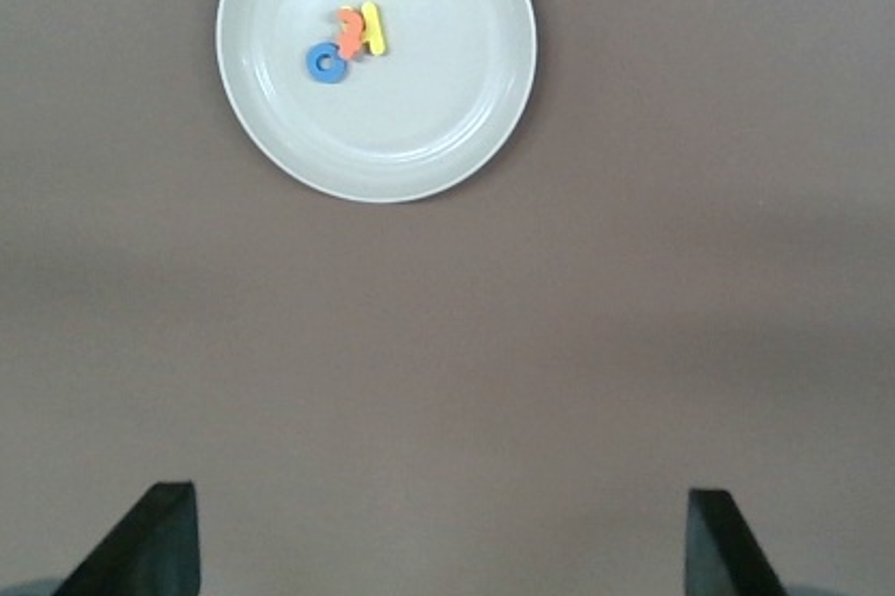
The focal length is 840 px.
Aiming the tool tip at the plate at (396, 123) without moving forward requires 5.6 cm left and 6.7 cm up.
Counting only the direction the gripper points, the plate is ahead of the jaw tips by 39.6 cm.
